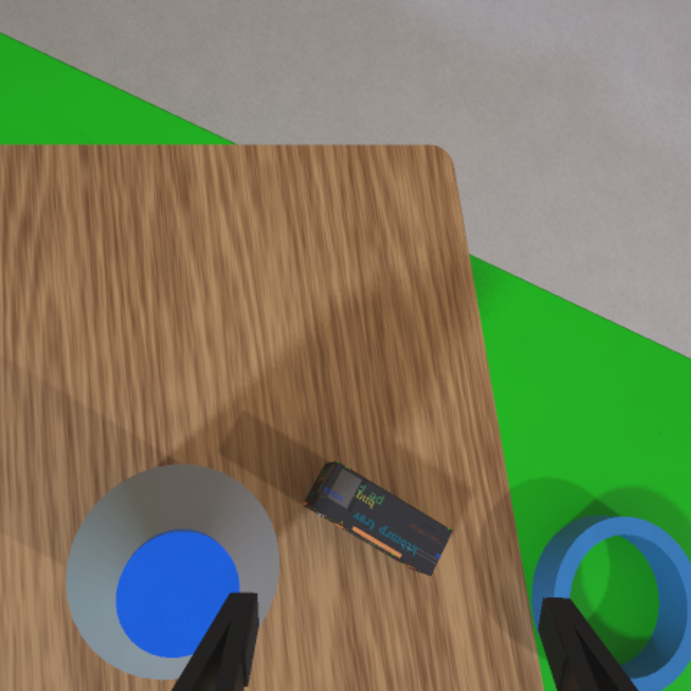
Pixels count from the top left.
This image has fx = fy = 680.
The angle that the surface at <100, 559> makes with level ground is 61°.
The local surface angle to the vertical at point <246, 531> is 29°.
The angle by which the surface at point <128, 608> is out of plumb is 90°.
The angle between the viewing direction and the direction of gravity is 18°.
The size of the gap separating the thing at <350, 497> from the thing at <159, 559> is 0.03 m.
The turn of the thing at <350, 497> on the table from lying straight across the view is 30°.
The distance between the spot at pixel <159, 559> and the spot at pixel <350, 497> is 0.18 m.
